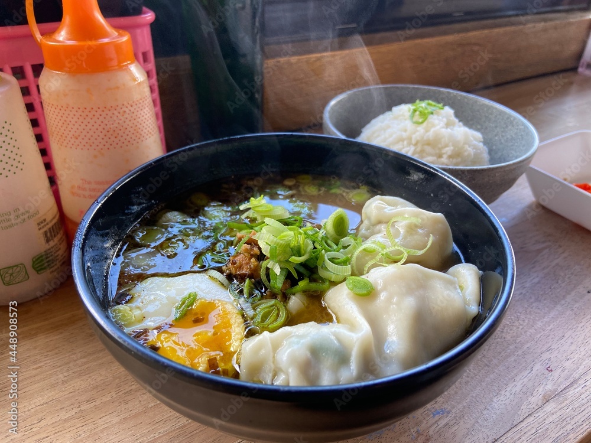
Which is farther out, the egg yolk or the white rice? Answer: The white rice
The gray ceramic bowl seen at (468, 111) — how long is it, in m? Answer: 0.130 m
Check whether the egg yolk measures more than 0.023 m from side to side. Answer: Yes
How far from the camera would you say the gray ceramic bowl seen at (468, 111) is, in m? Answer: 0.419 m
